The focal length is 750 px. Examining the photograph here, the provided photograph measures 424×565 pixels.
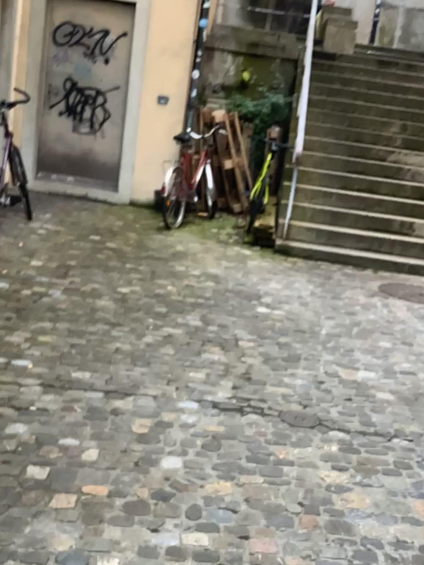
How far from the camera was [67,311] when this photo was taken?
454 cm

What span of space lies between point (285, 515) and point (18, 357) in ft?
5.64

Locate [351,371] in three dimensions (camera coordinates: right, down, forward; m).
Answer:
(0.78, 0.50, 4.17)

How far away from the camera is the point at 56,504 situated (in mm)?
2626

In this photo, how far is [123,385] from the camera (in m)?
3.64

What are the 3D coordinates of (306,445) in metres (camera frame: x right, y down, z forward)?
(0.41, 0.71, 3.26)

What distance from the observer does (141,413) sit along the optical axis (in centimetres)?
338

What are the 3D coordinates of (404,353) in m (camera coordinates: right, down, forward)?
(1.17, 0.44, 4.57)

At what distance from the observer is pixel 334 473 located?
10.0 feet

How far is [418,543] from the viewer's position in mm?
2620

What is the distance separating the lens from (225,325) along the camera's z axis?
467 centimetres

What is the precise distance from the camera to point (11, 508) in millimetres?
2576

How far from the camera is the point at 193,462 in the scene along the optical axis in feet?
9.90
